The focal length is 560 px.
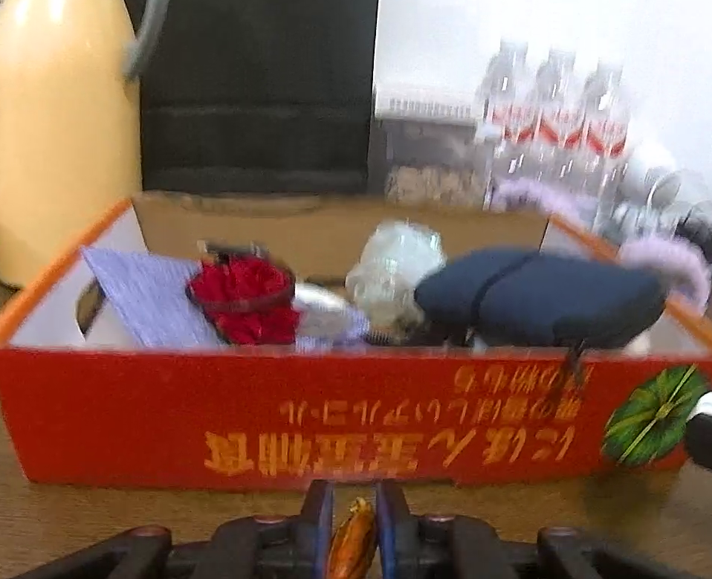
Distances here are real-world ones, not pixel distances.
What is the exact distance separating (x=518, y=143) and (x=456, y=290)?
0.39 meters

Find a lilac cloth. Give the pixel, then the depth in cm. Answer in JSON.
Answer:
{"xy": [151, 290], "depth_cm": 24.1}

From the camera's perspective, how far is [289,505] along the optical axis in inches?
8.40

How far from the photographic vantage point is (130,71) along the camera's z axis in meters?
0.38

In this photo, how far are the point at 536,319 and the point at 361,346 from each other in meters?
0.10

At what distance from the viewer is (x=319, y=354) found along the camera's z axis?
0.625 feet

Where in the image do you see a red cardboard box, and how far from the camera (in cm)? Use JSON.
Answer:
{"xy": [284, 409], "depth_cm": 19.9}

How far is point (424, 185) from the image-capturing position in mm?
535

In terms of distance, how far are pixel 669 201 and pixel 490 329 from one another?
530mm

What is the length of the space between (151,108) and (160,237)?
19.0cm

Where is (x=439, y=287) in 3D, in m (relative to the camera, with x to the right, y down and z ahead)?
(0.045, -0.002, 0.296)

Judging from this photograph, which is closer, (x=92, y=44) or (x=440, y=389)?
(x=440, y=389)

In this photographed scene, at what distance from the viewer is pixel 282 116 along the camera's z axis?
517mm

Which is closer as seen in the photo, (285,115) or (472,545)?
(472,545)

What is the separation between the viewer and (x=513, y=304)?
0.788 feet

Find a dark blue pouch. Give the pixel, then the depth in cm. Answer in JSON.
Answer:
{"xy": [536, 299], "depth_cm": 23.3}

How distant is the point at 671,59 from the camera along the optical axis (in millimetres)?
613

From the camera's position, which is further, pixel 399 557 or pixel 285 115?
pixel 285 115

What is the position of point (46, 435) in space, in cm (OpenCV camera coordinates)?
(-12.6, 5.6, 19.4)

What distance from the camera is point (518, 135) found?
0.60 metres
